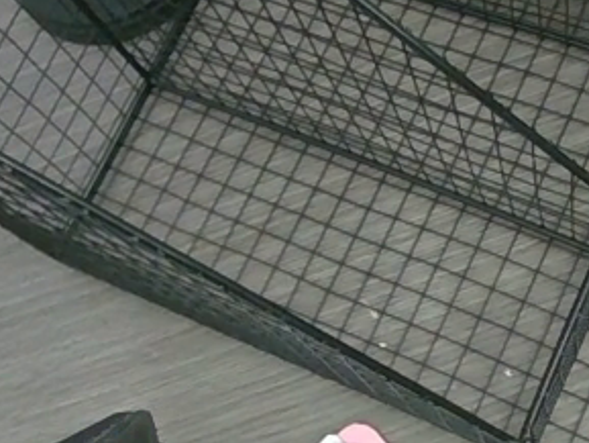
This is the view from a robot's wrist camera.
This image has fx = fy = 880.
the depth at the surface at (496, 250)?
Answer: 381 millimetres.
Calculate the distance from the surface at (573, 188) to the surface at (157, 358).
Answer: 202 millimetres.
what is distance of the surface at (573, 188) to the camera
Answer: 378 millimetres.
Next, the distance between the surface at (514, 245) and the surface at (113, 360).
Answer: 190 millimetres.
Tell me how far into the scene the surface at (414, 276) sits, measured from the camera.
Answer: 387 millimetres.
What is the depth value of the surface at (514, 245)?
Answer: 379 millimetres.
